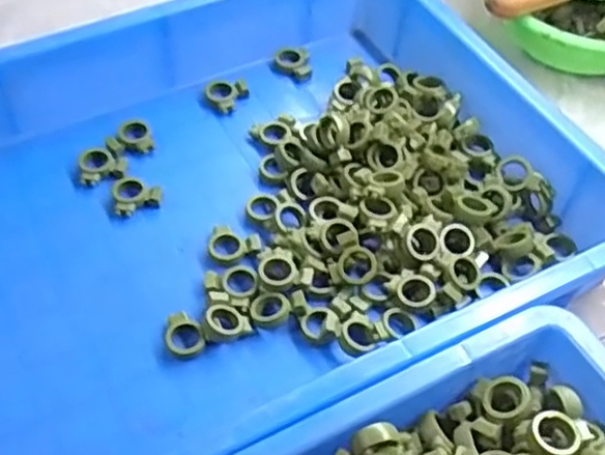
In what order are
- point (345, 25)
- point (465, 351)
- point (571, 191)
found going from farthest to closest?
point (345, 25) → point (571, 191) → point (465, 351)

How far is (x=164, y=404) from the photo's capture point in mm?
468

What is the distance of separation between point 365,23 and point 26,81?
307 millimetres

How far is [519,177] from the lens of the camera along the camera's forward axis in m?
0.563

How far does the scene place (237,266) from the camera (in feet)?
1.741

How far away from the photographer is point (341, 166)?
22.35 inches

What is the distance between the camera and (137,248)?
0.552 meters

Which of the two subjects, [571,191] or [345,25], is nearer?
[571,191]

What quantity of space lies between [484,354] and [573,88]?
36.6cm

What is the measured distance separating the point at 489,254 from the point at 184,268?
0.220 m

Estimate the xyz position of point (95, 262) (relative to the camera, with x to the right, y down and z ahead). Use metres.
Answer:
(-0.151, 0.027, 0.541)

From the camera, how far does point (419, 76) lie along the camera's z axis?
25.04 inches

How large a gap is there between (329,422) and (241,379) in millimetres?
110

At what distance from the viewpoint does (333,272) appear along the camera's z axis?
0.521 meters

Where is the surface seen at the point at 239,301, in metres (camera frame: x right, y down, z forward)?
(-0.043, 0.052, 0.513)

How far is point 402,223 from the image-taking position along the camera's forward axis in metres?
0.523

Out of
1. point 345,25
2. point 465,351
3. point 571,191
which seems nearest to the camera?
point 465,351

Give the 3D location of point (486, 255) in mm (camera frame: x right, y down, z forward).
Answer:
(132, 21, 535)

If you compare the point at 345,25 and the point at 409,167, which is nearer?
the point at 409,167

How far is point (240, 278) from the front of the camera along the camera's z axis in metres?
0.525

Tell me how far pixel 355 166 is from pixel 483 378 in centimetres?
20.3

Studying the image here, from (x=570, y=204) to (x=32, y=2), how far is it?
21.42 inches
